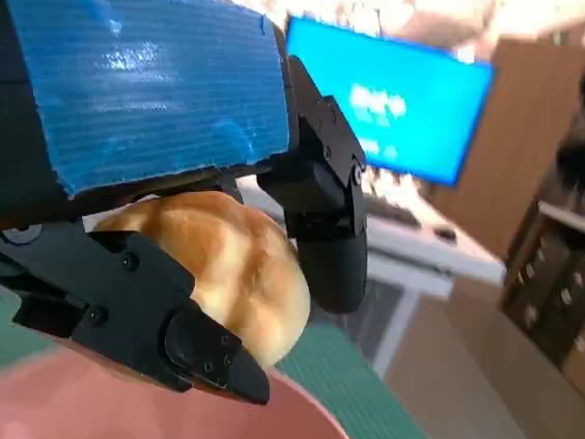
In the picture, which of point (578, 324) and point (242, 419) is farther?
point (578, 324)

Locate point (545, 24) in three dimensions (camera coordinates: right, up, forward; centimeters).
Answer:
(278.6, 215.0, 452.9)

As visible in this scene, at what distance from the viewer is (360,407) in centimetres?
39.7

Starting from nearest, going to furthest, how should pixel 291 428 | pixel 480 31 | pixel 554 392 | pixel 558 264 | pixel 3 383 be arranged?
pixel 3 383, pixel 291 428, pixel 554 392, pixel 558 264, pixel 480 31

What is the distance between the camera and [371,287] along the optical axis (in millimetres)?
1392

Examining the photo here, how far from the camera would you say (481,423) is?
5.514 ft

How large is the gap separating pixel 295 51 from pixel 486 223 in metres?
3.318

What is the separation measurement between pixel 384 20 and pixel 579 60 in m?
2.519

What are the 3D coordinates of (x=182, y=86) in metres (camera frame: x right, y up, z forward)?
(-0.019, 0.023, 0.070)

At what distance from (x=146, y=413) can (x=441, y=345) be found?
229.5cm

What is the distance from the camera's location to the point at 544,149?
361.3cm

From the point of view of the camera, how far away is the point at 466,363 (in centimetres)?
213.3

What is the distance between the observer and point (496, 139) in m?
3.873

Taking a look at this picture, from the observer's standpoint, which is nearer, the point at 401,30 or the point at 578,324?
the point at 578,324

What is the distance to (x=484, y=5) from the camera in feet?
16.463

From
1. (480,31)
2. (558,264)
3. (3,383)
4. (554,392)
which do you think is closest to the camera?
(3,383)

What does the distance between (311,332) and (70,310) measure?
1.494 feet

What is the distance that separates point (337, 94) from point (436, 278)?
0.566m

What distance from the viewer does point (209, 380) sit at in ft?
0.368

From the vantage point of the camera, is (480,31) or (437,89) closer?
(437,89)

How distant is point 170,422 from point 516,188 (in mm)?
4079

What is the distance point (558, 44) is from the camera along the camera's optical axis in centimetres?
372.1

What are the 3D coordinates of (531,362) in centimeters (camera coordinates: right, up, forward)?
(140.3, -84.0, 235.3)
